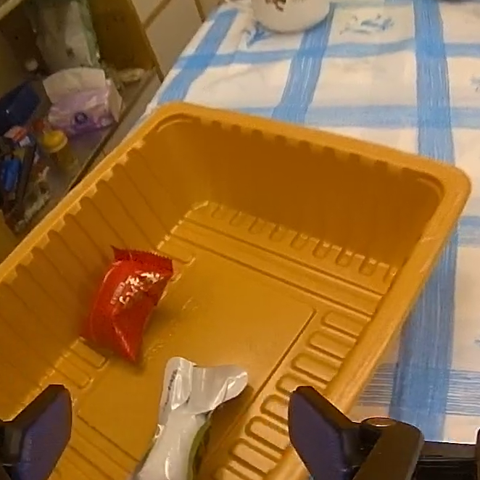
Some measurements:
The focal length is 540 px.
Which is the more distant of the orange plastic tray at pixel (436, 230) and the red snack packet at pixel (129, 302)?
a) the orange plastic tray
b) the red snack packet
b
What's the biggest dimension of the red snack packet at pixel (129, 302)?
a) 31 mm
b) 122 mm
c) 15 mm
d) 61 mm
d
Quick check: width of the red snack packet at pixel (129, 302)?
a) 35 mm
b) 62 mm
a
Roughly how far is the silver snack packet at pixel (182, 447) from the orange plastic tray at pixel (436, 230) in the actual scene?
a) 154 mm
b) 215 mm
a
